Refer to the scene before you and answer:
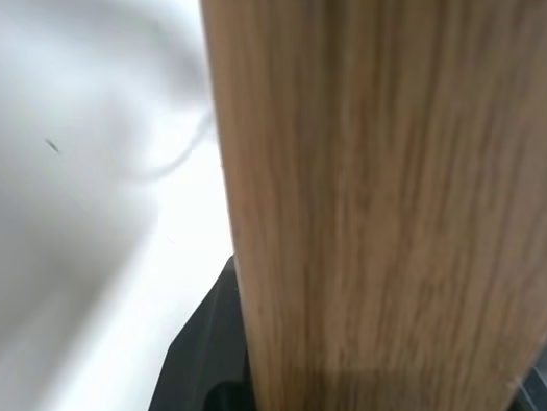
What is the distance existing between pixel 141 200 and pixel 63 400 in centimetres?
10.9

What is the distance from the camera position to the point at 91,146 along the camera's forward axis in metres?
0.206

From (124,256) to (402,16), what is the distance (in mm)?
196

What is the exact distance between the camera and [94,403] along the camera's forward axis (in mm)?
168

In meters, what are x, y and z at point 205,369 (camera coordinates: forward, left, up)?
(0.060, 0.010, -0.024)

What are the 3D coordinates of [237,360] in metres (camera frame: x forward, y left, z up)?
(0.060, 0.005, -0.023)

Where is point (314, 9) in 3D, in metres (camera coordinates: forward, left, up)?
(0.038, -0.004, 0.018)

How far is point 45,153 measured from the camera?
179 millimetres

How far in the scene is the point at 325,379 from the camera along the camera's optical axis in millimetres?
54

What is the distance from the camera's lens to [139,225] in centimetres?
22.5

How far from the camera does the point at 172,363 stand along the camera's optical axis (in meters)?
0.063

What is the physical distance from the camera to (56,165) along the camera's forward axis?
183 mm

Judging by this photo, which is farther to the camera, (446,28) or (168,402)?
(168,402)

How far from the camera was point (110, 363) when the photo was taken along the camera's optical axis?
0.182 meters

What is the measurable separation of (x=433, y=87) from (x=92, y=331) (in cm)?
17.8

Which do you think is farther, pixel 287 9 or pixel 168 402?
pixel 168 402

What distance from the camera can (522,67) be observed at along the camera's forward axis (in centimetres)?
3.8

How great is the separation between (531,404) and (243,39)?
0.061 meters
